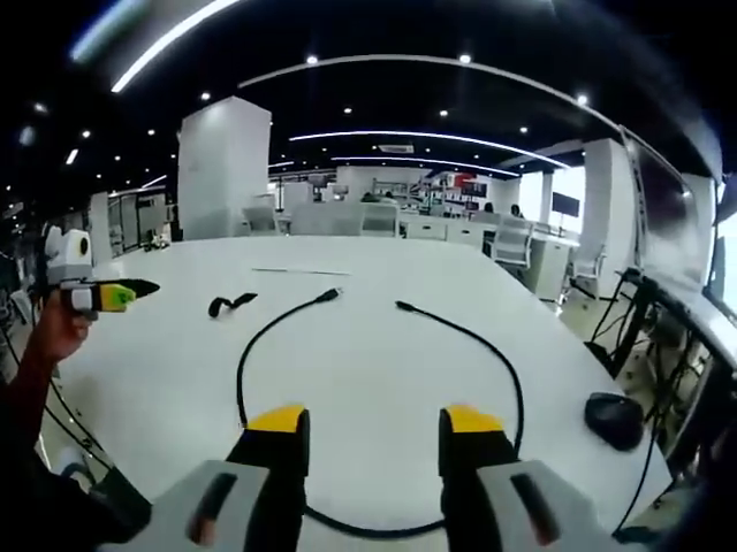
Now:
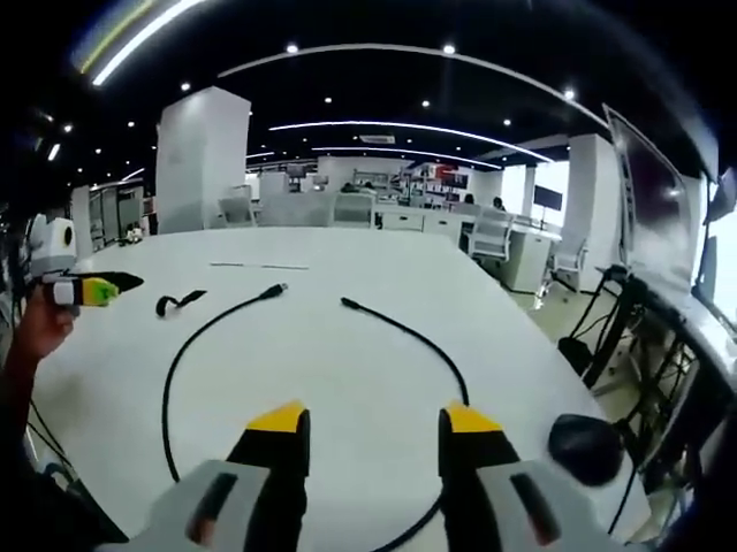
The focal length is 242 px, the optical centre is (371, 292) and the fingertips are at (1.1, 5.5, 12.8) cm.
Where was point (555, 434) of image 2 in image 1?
[590, 406]
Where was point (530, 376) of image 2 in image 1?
[564, 365]
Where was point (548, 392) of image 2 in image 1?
[579, 376]
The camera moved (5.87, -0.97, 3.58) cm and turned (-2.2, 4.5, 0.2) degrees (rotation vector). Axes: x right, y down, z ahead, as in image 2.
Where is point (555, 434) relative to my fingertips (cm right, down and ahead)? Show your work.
In image 1: (590, 406)
Lens distortion: too large to triangulate
Estimated depth ≈ 14.3 cm
Right of the camera ≈ 16.8 cm
Down from the camera ≈ 12.9 cm
From the fingertips = (right, down, depth) − fingertips = (16.8, 12.9, 14.3) − (1.1, 5.5, 12.8) = (15.7, 7.4, 1.5) cm
Between the fingers? no
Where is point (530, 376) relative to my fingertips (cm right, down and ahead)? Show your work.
In image 1: (564, 365)
Lens distortion: too large to triangulate
Estimated depth ≈ 23.4 cm
Right of the camera ≈ 19.2 cm
Down from the camera ≈ 10.2 cm
From the fingertips = (right, down, depth) − fingertips = (19.2, 10.2, 23.4) − (1.1, 5.5, 12.8) = (18.1, 4.7, 10.6) cm
Between the fingers? no
